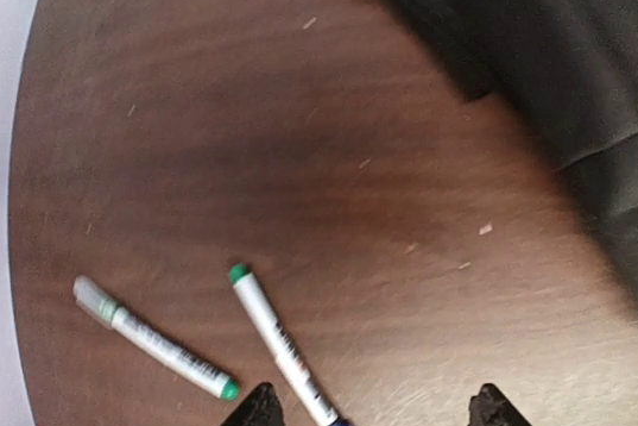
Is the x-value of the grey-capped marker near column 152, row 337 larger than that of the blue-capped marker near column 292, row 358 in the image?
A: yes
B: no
B
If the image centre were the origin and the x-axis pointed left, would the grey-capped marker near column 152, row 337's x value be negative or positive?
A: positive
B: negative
A
